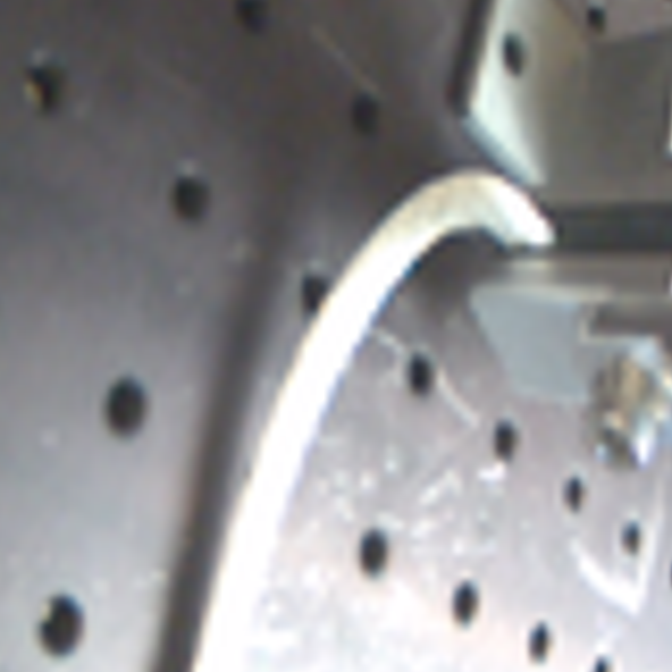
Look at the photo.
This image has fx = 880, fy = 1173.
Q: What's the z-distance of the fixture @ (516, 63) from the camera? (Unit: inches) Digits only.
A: 6.5
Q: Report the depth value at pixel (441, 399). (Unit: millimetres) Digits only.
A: 155
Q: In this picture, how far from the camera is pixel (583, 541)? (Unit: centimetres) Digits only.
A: 18.1
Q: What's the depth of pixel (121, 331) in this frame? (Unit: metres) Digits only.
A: 0.119
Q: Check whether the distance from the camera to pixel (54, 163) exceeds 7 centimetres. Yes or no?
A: yes
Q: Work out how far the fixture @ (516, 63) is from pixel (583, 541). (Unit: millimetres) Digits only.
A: 76
